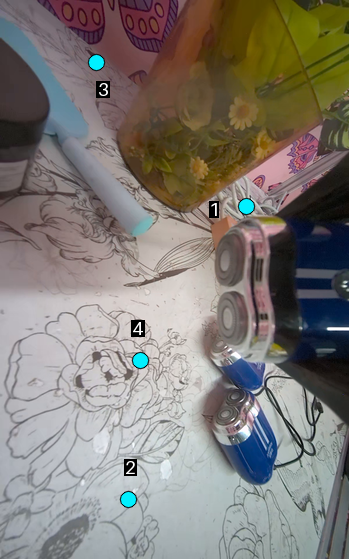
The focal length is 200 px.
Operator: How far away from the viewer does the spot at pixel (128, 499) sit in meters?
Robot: 0.128
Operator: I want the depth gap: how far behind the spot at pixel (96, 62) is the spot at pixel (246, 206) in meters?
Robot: 0.159
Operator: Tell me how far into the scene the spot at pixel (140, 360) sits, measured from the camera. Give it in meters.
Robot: 0.167
